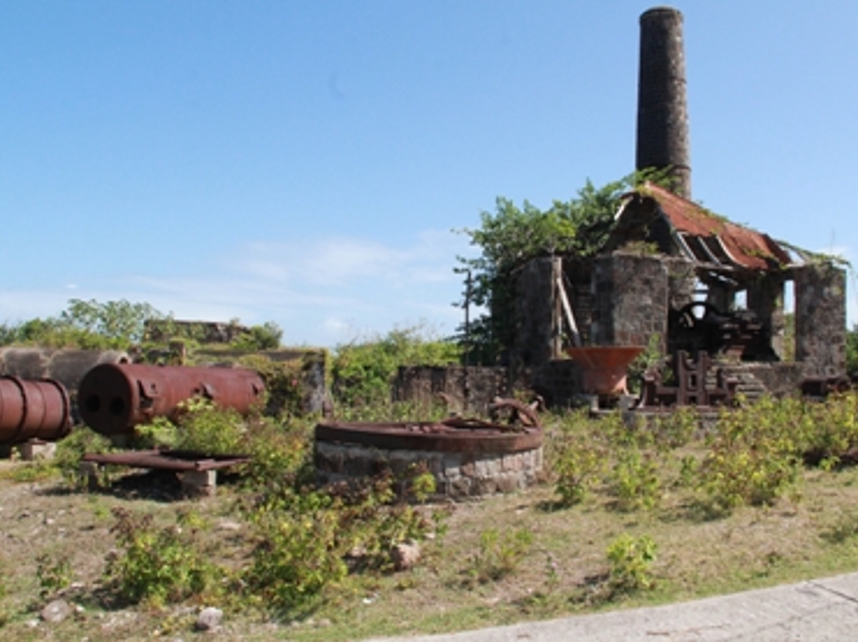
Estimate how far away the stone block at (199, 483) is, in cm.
811.7
